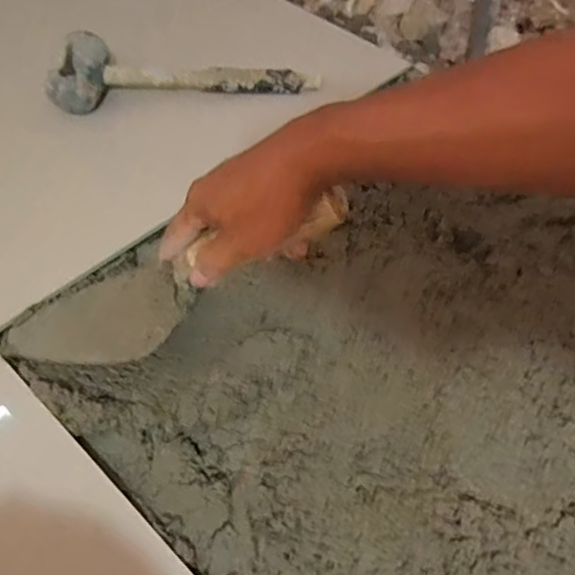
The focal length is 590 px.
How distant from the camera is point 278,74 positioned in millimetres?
696

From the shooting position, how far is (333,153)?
304mm

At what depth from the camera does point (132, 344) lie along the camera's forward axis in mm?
442

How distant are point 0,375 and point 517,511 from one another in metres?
0.404

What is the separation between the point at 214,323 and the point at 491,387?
235mm

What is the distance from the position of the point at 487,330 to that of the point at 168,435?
28.4 centimetres

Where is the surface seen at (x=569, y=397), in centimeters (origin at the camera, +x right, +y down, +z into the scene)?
(22.7, 8.9, 47.2)

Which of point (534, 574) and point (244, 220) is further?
point (534, 574)

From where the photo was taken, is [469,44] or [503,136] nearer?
[503,136]

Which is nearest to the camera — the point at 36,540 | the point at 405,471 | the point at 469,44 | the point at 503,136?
the point at 503,136

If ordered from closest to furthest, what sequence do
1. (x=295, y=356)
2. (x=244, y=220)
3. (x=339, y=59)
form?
(x=244, y=220)
(x=295, y=356)
(x=339, y=59)

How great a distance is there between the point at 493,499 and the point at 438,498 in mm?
41

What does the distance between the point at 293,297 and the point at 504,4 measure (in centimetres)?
71.7

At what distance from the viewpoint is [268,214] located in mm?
338

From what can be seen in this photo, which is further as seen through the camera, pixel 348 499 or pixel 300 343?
pixel 300 343

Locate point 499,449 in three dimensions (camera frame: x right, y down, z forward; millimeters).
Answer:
(160, 122, 443)

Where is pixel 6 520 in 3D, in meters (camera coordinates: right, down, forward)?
(-0.192, 0.159, 0.401)

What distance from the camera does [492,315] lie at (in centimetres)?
52.2

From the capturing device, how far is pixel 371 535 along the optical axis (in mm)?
409

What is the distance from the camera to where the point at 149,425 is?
0.447m

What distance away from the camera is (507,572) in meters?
0.394

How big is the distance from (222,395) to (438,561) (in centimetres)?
19.2

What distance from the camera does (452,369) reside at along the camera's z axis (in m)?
0.479
